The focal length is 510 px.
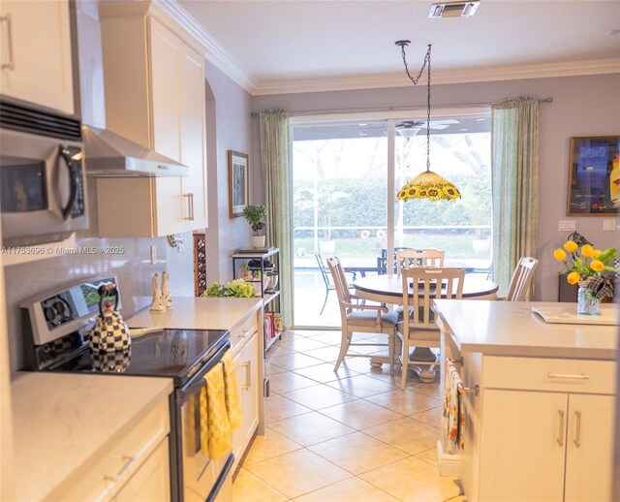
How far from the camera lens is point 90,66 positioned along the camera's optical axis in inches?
79.1

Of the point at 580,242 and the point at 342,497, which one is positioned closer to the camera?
the point at 342,497

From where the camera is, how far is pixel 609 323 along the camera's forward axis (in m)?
2.30

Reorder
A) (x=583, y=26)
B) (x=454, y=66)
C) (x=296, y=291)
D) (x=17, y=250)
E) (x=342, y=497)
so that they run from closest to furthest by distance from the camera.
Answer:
(x=17, y=250) < (x=342, y=497) < (x=583, y=26) < (x=454, y=66) < (x=296, y=291)

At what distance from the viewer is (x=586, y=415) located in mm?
2000

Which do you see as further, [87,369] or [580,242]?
[580,242]

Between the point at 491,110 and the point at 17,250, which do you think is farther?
the point at 491,110

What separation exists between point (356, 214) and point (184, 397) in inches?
167

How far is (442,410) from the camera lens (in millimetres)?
2760

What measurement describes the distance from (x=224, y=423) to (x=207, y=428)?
0.11m

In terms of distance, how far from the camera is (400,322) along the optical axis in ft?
14.0

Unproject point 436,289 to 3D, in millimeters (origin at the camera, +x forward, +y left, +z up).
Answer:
(3920, -974, -295)

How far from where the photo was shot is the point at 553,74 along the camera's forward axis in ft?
16.8

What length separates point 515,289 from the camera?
4355 millimetres

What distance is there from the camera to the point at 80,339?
7.06 ft

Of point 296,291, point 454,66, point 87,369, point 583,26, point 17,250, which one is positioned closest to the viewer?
point 17,250

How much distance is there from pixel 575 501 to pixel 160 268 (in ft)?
8.07

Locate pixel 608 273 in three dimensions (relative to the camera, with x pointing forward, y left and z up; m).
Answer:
(4.67, -2.74, -0.21)

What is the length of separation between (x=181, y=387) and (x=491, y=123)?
15.0 feet

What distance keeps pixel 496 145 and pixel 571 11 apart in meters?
1.77

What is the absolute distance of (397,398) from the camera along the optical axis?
12.7ft

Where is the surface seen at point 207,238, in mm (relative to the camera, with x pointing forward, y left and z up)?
(4535, 911, 108)

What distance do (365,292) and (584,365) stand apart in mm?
2298
